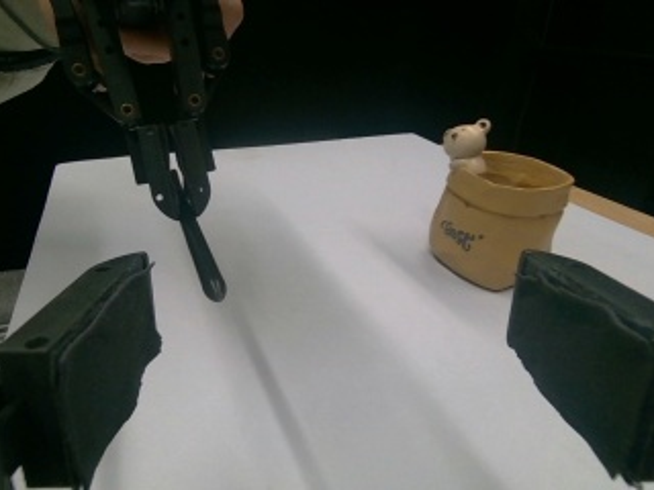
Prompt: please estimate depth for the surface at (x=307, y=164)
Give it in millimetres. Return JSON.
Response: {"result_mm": 543}

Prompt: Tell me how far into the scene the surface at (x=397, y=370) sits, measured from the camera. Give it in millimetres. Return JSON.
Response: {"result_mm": 239}

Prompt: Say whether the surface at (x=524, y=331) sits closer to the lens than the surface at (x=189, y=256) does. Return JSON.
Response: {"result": true}

